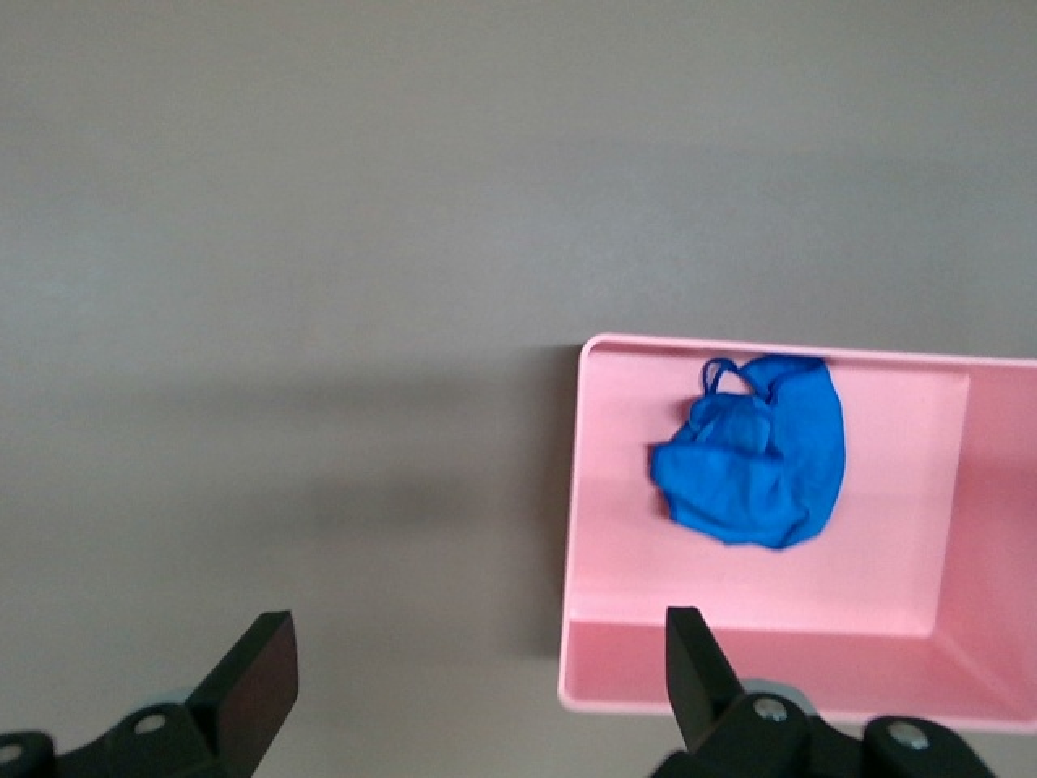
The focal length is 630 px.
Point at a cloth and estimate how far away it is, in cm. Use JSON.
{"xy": [755, 456], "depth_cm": 43.9}
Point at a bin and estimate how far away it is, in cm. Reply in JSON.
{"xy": [909, 650], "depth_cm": 48.7}
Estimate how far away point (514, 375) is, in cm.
47.8
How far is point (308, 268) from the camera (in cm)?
46.6
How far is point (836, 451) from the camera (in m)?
0.468
